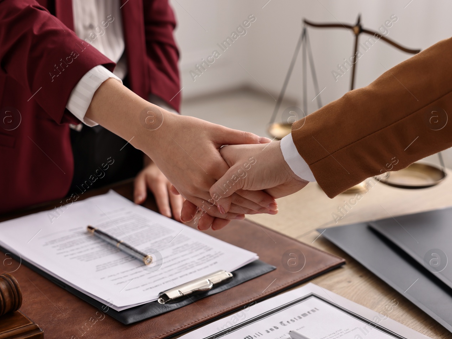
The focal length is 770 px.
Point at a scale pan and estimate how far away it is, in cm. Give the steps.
Location: (413, 177)
Endpoints: (375, 177), (446, 174)
Apparent size = sqrt((446 - 375)**2 + (177 - 174)**2) = 71 px
Physical size ~ 9.7 cm
Depth = focal length * physical size / apparent size = 770 * 9.7 / 71 = 105.2 cm
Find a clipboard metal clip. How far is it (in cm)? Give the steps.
Location: (194, 286)
Endpoints: (157, 300), (231, 273)
Apparent size = sqrt((231 - 157)**2 + (300 - 273)**2) = 79 px
Physical size ~ 7.8 cm
Depth = focal length * physical size / apparent size = 770 * 7.8 / 79 = 76.0 cm
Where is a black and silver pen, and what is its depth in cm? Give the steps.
Location: (121, 245)
Endpoints: (86, 227), (152, 262)
Apparent size = sqrt((152 - 86)**2 + (262 - 227)**2) = 75 px
Physical size ~ 8.0 cm
Depth = focal length * physical size / apparent size = 770 * 8.0 / 75 = 82.1 cm
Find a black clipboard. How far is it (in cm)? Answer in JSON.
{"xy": [154, 305], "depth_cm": 73.7}
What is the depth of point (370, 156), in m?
0.765
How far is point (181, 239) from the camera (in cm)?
85.6
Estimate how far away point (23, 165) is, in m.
0.961
